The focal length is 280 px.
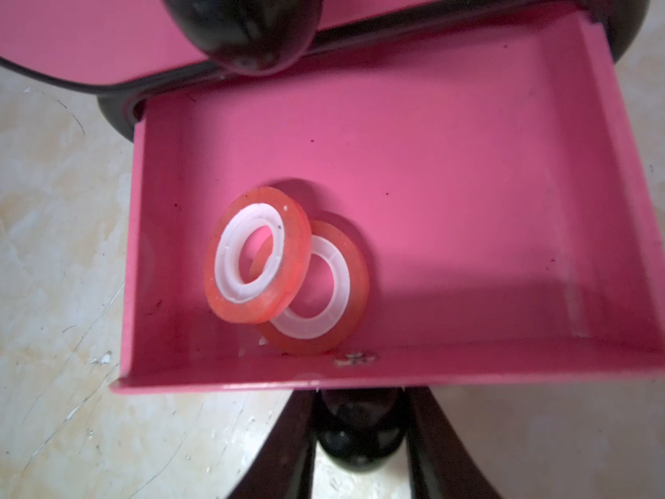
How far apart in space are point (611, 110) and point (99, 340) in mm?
253

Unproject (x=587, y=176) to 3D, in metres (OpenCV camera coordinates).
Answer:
(0.084, -0.023, 0.085)

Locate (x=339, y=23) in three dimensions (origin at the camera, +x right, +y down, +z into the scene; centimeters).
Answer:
(0.2, -5.8, 7.6)

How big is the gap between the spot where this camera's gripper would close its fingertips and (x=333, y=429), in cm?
1.4

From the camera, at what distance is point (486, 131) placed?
0.11 metres

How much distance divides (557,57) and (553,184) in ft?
0.14

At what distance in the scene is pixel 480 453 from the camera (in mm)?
106

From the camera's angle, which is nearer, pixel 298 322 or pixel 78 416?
pixel 298 322

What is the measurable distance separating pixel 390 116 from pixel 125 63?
0.09 metres

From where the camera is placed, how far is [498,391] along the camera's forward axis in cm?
10.8

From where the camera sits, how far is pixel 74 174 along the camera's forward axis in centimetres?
20.9

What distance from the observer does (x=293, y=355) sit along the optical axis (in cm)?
12.1

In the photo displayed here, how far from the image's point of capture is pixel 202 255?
0.446 feet

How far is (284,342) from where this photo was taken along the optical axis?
123mm

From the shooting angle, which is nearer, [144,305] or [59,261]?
[144,305]

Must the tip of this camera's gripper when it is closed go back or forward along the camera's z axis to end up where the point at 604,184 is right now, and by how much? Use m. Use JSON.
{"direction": "back", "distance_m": 0.017}

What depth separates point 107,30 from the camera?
0.08 metres

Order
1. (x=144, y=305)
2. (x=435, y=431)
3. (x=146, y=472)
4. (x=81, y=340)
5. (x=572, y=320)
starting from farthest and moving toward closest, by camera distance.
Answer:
(x=81, y=340)
(x=146, y=472)
(x=144, y=305)
(x=572, y=320)
(x=435, y=431)

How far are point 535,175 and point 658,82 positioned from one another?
77mm

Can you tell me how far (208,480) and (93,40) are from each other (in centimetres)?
16.6

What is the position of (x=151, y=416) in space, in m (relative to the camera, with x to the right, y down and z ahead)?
(-0.092, 0.080, 0.154)

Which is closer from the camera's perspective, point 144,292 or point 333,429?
point 333,429

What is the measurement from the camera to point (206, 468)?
14.0 centimetres

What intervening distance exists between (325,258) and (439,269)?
0.154 ft

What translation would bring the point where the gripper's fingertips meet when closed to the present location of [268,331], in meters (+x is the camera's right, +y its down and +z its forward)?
(-0.036, -0.016, 0.030)

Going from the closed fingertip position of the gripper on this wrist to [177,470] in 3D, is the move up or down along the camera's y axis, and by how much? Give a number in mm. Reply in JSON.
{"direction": "down", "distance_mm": 50}

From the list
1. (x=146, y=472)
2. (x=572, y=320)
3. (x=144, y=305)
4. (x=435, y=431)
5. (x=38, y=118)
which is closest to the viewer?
(x=435, y=431)
